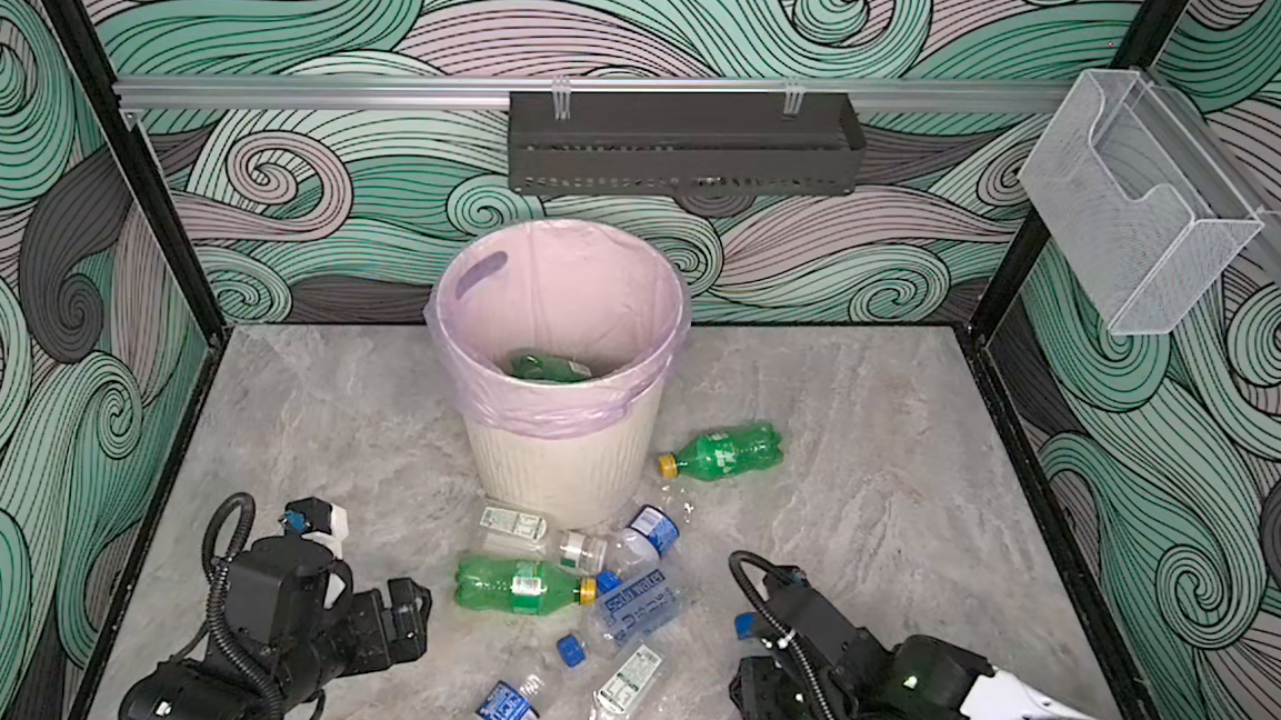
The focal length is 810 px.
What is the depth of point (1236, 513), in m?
0.819
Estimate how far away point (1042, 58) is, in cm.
95.3
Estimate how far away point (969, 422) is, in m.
1.128
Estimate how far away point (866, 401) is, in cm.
114.4
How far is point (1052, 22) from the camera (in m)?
0.925
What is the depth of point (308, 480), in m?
1.066
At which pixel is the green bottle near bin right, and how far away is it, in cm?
(753, 448), 103.3 cm
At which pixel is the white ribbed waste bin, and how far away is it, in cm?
(584, 477), 91.5 cm
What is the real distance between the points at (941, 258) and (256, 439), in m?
1.012
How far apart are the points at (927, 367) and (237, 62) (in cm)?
101.7
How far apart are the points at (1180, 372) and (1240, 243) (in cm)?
17.3
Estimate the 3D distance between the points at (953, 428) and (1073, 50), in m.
0.488
